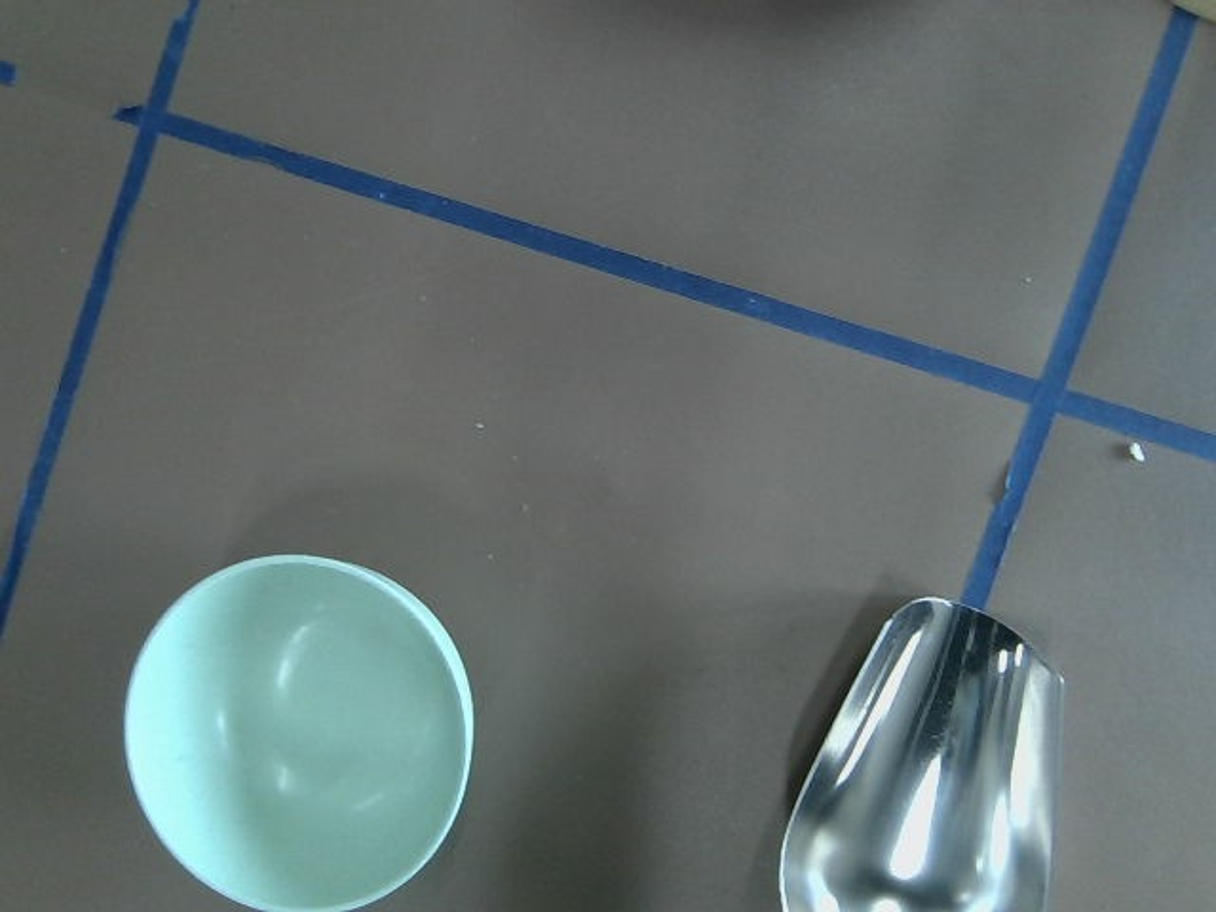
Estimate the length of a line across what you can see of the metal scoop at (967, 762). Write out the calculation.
Physical span: about 9.5 cm
Edges: (817, 750), (1060, 770)
Apparent span = sqrt((1060 - 817)^2 + (770 - 750)^2) = 244 px
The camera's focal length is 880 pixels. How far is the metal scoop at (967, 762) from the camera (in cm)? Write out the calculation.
Distance from the camera = focal length * physical span / apparent span = 880 * 9.5 / 244 = 34.3 cm
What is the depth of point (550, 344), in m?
0.370
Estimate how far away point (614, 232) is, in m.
0.366
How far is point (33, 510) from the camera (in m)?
0.396
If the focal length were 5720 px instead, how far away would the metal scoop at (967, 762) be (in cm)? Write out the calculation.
Distance from the camera = focal length * physical span / apparent span = 5720 * 9.5 / 244 = 222.7 cm
